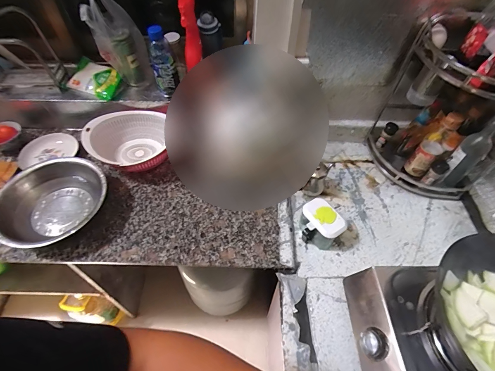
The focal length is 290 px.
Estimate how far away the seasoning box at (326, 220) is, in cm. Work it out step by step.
Opposite edges: (303, 205), (336, 238)
True size ≈ 12.4 cm
Size in the image = √((336 − 303)² + (238 − 205)²) = 47 px
Depth = focal length × true size ÷ size in the image = 290 × 12.4 ÷ 47 = 76.5 cm
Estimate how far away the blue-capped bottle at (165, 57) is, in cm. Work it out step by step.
Opposite edges: (151, 25), (172, 94)
True size ≈ 22.2 cm
Size in the image = √((172 − 151)² + (94 − 25)²) = 72 px
Depth = focal length × true size ÷ size in the image = 290 × 22.2 ÷ 72 = 89.4 cm
